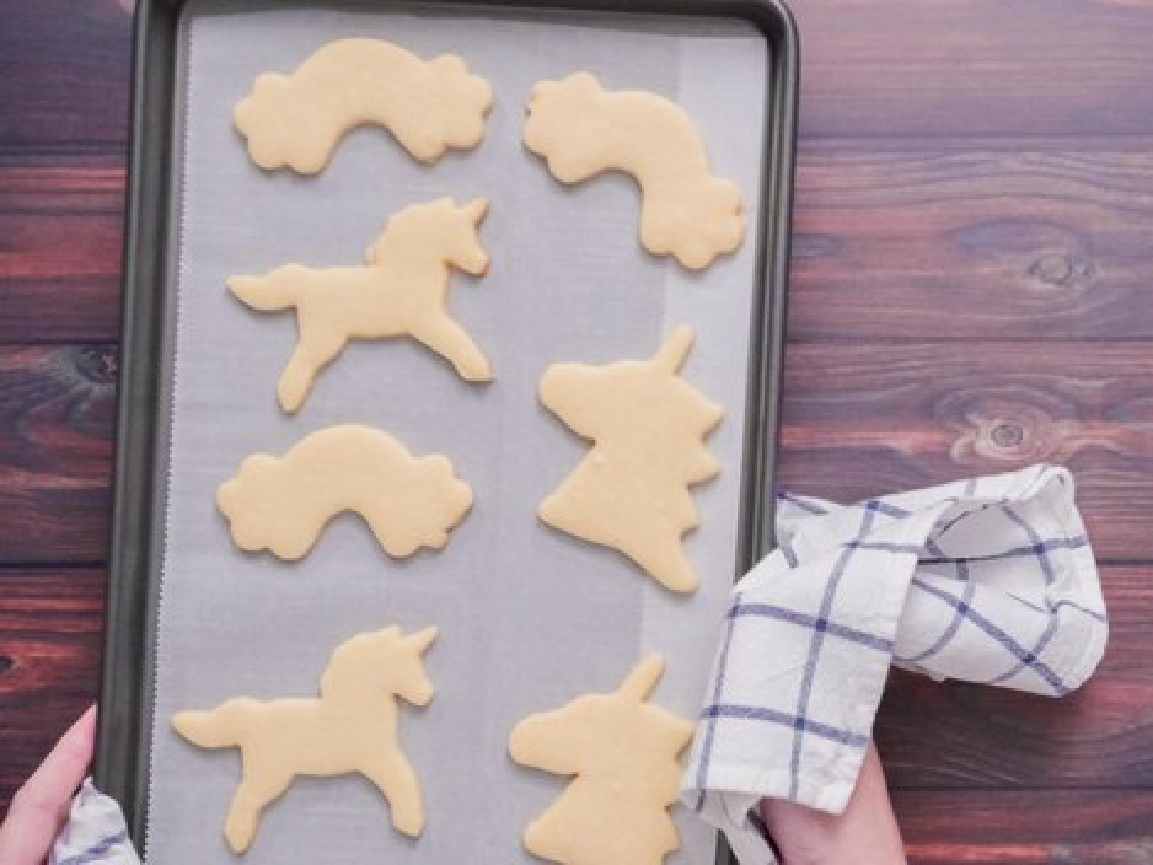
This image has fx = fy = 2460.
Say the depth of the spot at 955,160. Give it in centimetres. Measured from the camera, the spot at 955,160 is 115.7 centimetres away.
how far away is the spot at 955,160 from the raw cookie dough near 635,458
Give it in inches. The vector from the raw cookie dough near 635,458 to the spot at 955,160 has a length of 8.3 inches.
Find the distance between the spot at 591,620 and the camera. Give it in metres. Looking through the camera, the spot at 591,620 is about 1.108 metres away.
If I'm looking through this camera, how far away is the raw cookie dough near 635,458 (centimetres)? The raw cookie dough near 635,458 is at a depth of 110.4 centimetres.
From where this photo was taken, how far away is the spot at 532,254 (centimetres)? The range from the camera to the spot at 532,254 is 111.0 centimetres.
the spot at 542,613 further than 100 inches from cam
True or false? false
